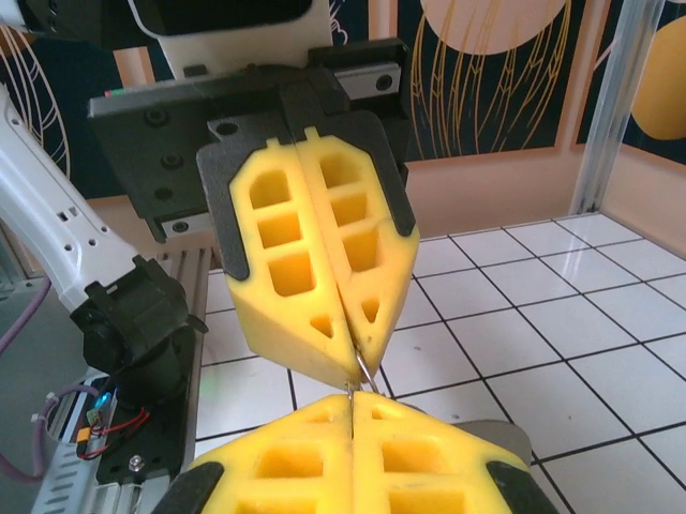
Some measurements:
- Need depth of the surface at (x=325, y=346) from the camera. Answer in millimeters. Tell me briefly.
- Maybe 101 millimetres.
- Which is the far one, the surface at (x=122, y=364) or the surface at (x=360, y=280)? Tell me briefly.
- The surface at (x=122, y=364).
- So how far away from us is the surface at (x=375, y=69) in this picture? Answer in millimeters. Tell me briefly.
- Its depth is about 145 millimetres.
- Please tell me the depth of the surface at (x=159, y=29) as seen from the camera. Answer in millimeters. Tell me briefly.
- That's 114 millimetres.
- What is the Euclidean distance between the surface at (x=424, y=318) and the surface at (x=360, y=280)? Answer in millimeters. Tell me briefly.
- I get 450 millimetres.
- Please tell me the depth of the surface at (x=424, y=318) as seen from the camera. Answer in millimeters. Tell me briefly.
- It's roughly 541 millimetres from the lens.
